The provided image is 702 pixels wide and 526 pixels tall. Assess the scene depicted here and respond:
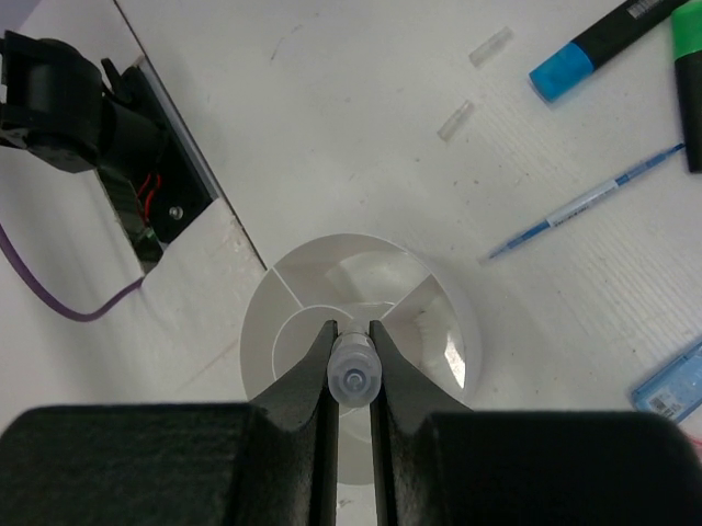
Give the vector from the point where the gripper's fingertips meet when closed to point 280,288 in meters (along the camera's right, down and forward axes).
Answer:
(-0.050, -0.006, 0.132)

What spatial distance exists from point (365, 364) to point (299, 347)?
6.23 inches

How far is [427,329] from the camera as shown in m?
0.303

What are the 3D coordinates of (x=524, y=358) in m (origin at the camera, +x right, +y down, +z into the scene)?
(0.116, 0.063, 0.302)

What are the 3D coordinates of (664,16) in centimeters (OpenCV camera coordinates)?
(19.7, -16.3, 27.6)

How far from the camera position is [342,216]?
1.197 ft

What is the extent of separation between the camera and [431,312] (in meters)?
0.302

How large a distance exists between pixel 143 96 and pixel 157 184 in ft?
0.349

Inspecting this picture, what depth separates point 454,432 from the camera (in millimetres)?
36

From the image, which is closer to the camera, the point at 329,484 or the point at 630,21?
the point at 329,484

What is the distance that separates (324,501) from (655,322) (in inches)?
10.67

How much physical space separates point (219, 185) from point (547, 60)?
30.3cm

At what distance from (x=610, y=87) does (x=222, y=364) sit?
0.382 m

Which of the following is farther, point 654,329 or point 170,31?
point 170,31

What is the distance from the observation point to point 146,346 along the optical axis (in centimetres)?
43.8

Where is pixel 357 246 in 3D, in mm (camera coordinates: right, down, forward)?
(-2, -16, 290)

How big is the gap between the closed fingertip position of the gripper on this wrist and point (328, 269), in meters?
0.177

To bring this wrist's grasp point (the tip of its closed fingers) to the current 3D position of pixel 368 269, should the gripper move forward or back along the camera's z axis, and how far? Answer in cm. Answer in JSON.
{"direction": "forward", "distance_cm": 17.2}

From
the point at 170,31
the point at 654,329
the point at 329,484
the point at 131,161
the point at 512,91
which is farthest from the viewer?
the point at 170,31

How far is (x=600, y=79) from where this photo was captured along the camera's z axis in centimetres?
29.5

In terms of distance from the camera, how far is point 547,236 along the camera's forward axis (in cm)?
30.1

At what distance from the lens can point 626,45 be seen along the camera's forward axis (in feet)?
0.925

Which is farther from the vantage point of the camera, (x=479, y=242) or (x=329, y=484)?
(x=479, y=242)

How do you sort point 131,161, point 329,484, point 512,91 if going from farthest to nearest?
point 131,161, point 512,91, point 329,484

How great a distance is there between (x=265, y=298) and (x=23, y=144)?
236mm

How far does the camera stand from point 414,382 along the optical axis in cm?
9.2

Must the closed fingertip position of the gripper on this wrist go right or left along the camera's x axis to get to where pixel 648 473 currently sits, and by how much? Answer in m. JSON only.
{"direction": "right", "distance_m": 0.022}
